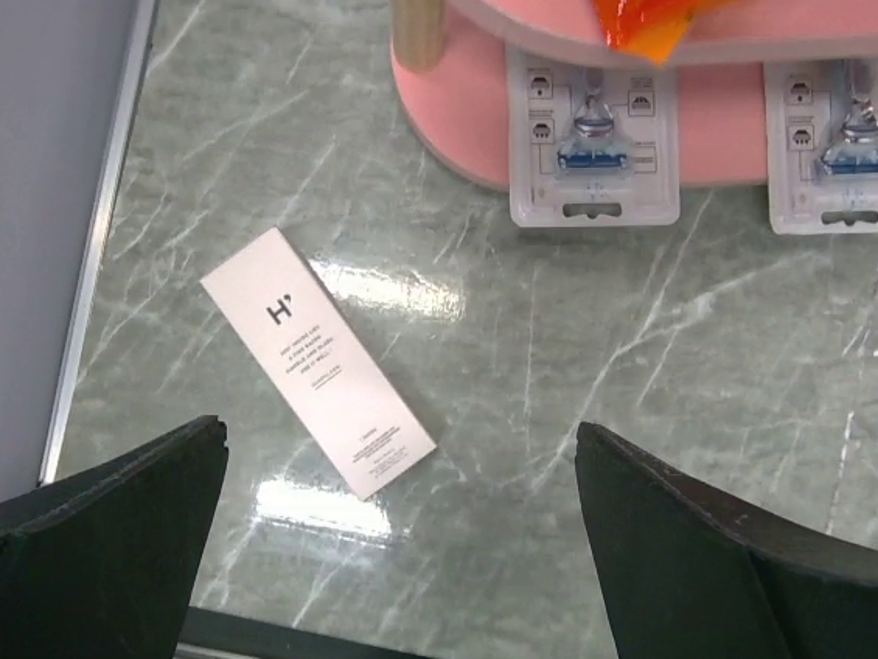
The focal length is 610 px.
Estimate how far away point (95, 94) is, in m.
0.40
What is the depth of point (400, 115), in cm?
40.1
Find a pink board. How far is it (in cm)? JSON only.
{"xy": [454, 101], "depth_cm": 37.2}
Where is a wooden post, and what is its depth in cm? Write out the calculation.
Location: (423, 42)
Opposite edges: (392, 27), (443, 27)
Size in pixels = 443 − 392 = 51 px
Physical size ≈ 2.8 cm
Depth = focal length × physical size ÷ size in pixels = 610 × 2.8 ÷ 51 = 33.5 cm
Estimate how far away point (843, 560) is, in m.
0.07
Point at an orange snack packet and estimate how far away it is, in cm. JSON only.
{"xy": [645, 19], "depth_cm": 18.1}
